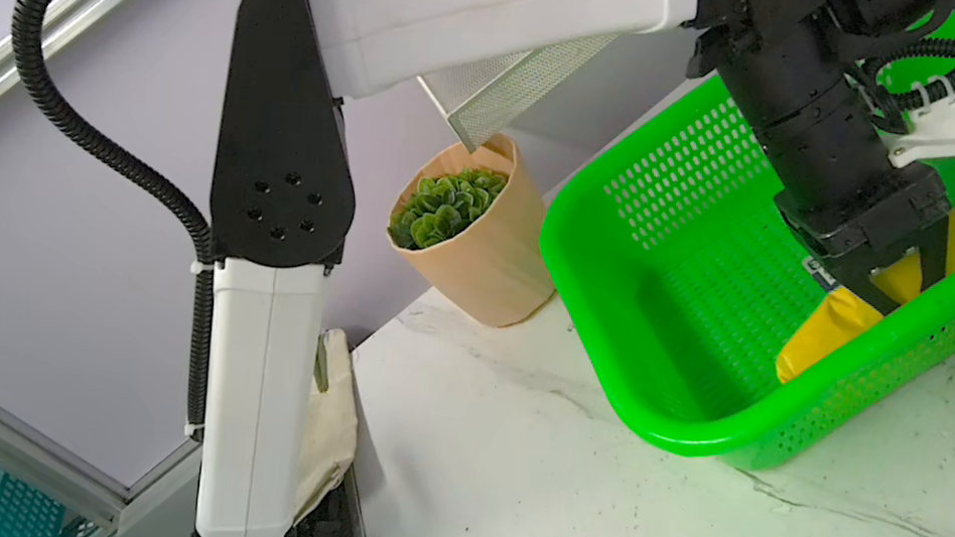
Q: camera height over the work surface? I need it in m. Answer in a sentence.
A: It's 0.408 m up.
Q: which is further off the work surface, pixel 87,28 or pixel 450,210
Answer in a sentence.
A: Pixel 87,28 is higher.
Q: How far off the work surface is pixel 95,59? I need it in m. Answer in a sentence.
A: Its height is 0.353 m.
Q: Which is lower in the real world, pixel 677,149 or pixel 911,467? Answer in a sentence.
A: Pixel 911,467 is lower.
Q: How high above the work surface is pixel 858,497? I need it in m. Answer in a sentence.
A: It's 0.000 m up.
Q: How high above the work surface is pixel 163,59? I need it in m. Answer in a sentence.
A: It's 0.321 m up.
